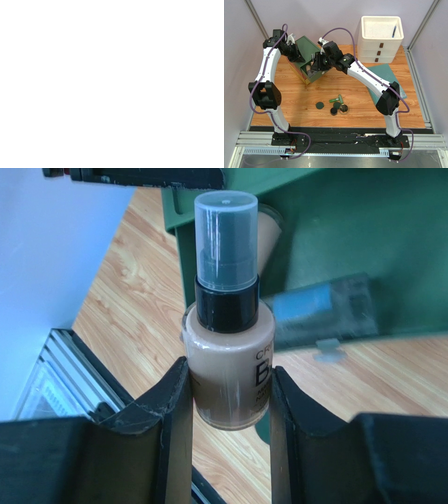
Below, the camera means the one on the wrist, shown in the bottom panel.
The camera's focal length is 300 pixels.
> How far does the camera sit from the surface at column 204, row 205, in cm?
8.7 centimeters.
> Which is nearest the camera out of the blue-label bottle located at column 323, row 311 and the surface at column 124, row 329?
The blue-label bottle located at column 323, row 311.
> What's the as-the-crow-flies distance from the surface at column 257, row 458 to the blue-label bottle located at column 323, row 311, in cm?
28.6 centimeters.
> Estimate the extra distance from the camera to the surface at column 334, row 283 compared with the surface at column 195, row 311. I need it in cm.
7.6 centimeters.
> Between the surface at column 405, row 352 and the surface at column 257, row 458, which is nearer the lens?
The surface at column 405, row 352.
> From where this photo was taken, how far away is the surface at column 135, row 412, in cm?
8.6 centimeters.
